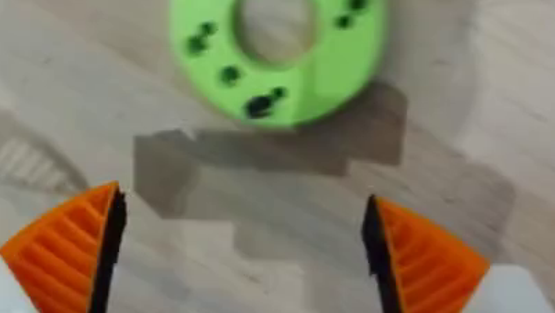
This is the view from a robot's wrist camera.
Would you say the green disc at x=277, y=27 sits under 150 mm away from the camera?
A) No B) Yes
A) No
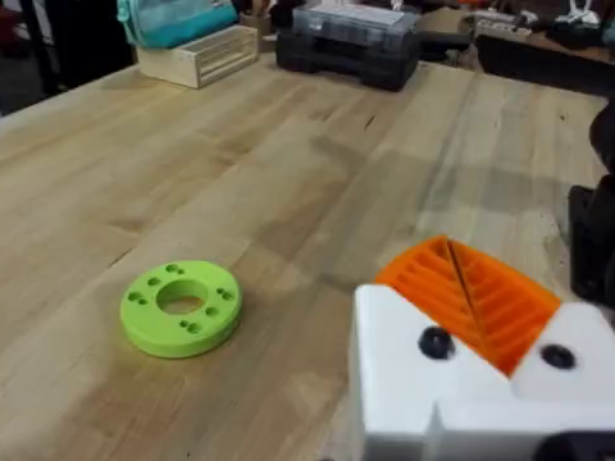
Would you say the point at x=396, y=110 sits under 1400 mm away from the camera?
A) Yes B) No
A) Yes
